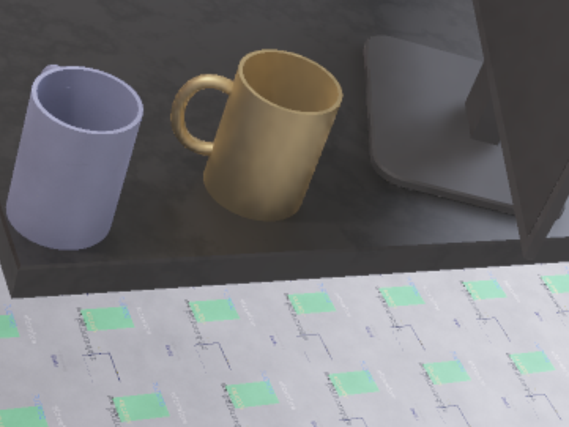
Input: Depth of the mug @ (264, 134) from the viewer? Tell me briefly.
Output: Close to 0.918 m.
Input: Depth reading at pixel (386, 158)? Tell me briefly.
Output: 1.057 m or so.
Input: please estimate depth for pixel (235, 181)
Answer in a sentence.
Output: It's 0.948 m away.
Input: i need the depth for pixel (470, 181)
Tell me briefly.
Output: About 1.066 m from the camera.
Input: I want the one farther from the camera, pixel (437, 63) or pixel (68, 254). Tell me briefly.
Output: Pixel (437, 63), I'd say.
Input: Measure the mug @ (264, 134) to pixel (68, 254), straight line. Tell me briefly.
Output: Roughly 0.157 m.
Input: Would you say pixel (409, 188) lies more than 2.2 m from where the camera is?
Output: No
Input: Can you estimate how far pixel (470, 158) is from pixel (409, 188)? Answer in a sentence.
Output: The distance is about 0.077 m.
